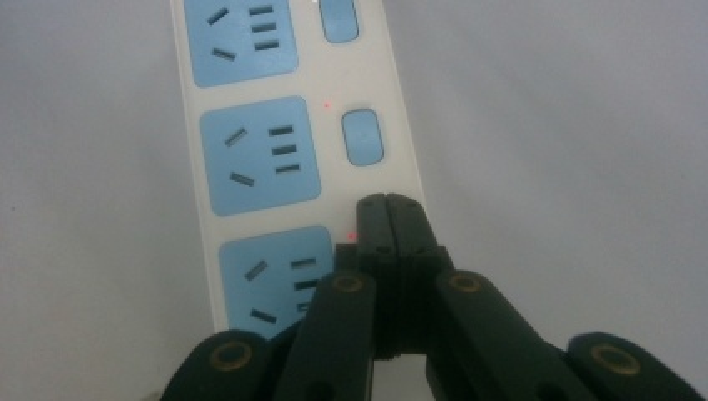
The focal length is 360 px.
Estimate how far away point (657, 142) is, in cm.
14.5
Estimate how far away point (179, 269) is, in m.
0.14
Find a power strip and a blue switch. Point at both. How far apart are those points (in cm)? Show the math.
Power strip: at (298, 131), depth ≈ 11.4 cm
Blue switch: at (359, 121), depth ≈ 11.5 cm
Gap across the image ≈ 2.0 cm
Depth gap = 11.5 − 11.4 = 0.1 cm
Distance = √(gap across the image² + depth gap²) = √(2.0² + 0.1²) = 2.0 cm
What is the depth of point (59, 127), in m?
0.14
